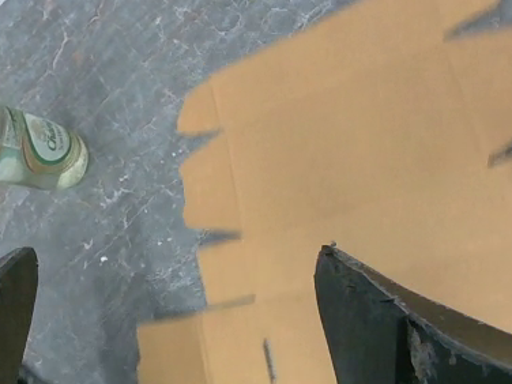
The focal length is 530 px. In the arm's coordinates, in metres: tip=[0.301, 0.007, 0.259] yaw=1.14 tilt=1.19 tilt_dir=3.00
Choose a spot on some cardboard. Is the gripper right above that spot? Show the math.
Cardboard: at (364, 128)
Going straight down, the gripper lands at: (390, 288)
Gap right in the picture: about -0.007 m
Gap up in the picture: about 0.111 m
Picture right, in the arm's axes = (cos(yaw), sin(yaw)) = (cos(1.14), sin(1.14)) = (0.418, 0.909)
Picture up, in the arm's axes = (-sin(yaw), cos(yaw)) = (-0.909, 0.418)
Move = gap right * picture right + gap up * picture up = -0.007 * (0.418, 0.909) + 0.111 * (-0.909, 0.418) = (-0.104, 0.040) m
Target = tip + move = (0.301, 0.007) + (-0.104, 0.040) = (0.197, 0.047) m
Length of the move = sqrt((-0.104)^2 + 0.040^2) = 0.111 m
Lined up (within 0.02 m)? 0.111 >= 0.02, so no
